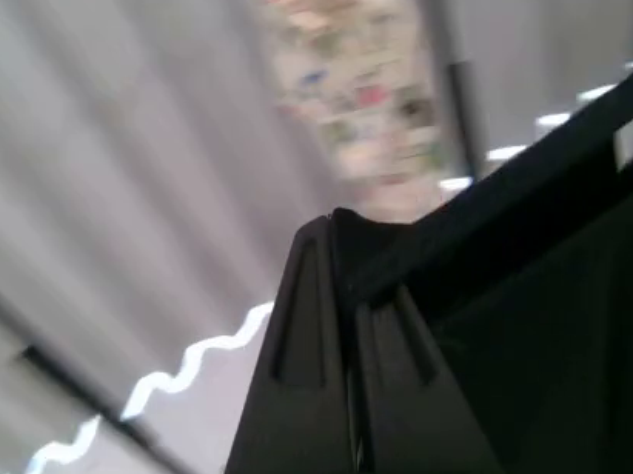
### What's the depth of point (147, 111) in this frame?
approximately 1.1 m

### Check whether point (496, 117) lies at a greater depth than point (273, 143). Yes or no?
yes

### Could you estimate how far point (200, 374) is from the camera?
approximately 1.5 m

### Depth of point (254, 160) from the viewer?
approximately 1.3 m

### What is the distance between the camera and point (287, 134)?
approximately 1.3 m

